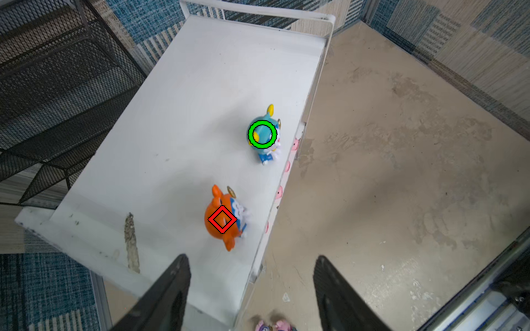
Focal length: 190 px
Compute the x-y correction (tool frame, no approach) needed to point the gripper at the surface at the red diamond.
Left 1.9 cm; up 0.3 cm
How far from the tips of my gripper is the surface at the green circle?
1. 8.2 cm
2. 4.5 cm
1
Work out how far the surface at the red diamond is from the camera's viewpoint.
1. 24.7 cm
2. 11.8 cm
2
